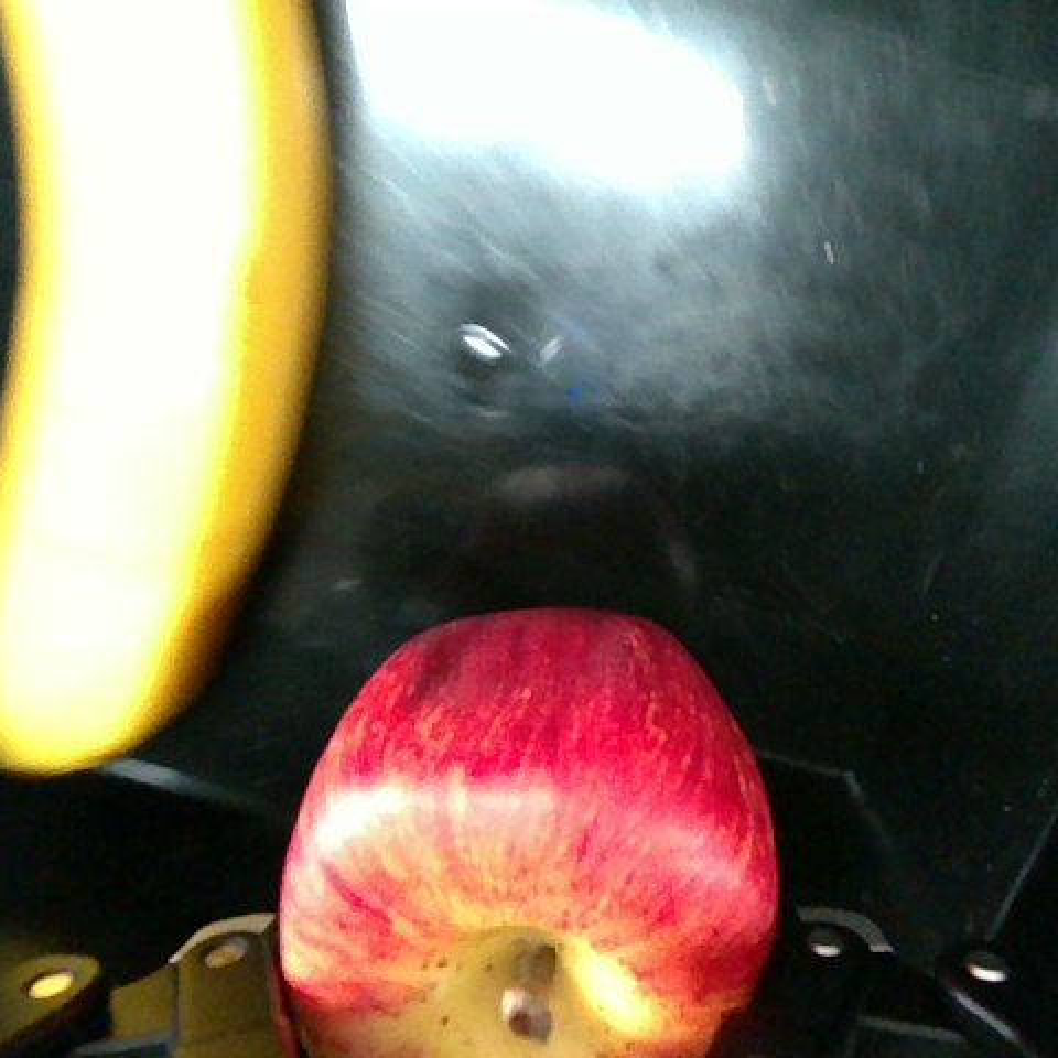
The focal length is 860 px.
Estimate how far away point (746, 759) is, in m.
0.11
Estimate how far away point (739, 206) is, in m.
0.15
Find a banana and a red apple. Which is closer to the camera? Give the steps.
Banana: at (139, 395), depth ≈ 12.6 cm
Red apple: at (536, 794), depth ≈ 9.5 cm
Depths: 9.5 < 12.6
Closer: red apple
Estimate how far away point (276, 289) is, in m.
0.13
